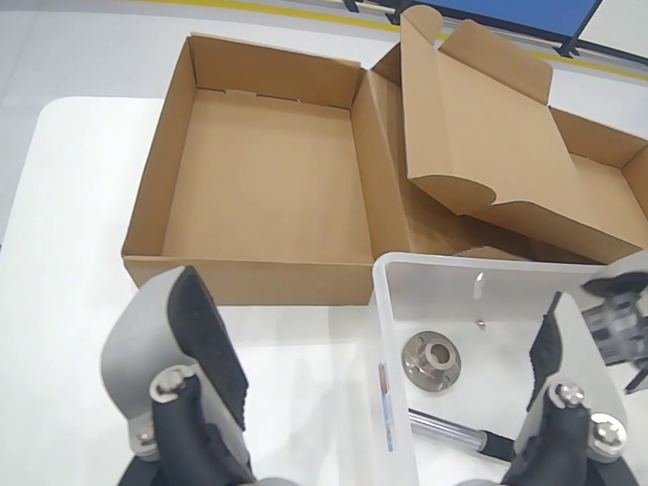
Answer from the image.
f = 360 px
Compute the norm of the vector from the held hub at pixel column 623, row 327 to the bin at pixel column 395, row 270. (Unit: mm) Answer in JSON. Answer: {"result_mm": 159}
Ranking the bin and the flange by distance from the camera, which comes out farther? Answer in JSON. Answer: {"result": "flange"}
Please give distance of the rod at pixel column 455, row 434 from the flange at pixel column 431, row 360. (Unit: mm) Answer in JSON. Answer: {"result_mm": 65}
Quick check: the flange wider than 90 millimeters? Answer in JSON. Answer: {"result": false}
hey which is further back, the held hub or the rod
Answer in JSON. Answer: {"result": "rod"}
